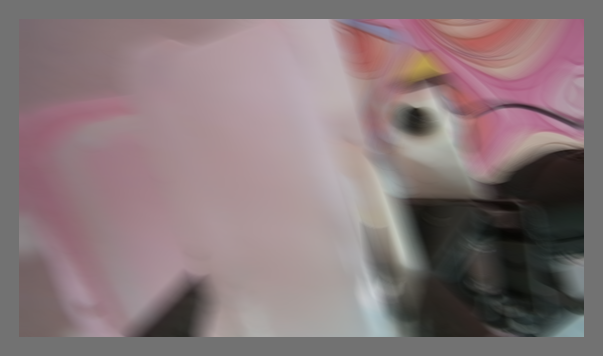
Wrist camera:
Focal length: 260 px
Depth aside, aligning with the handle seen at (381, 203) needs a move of 35 millimetres right and 10 millimetres up.
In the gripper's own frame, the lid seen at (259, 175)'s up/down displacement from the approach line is 39 millimetres up.
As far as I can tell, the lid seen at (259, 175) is 88 millimetres from the camera.
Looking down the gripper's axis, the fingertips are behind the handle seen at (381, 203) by 34 millimetres.
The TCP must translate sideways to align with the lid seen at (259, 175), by 17 millimetres left.
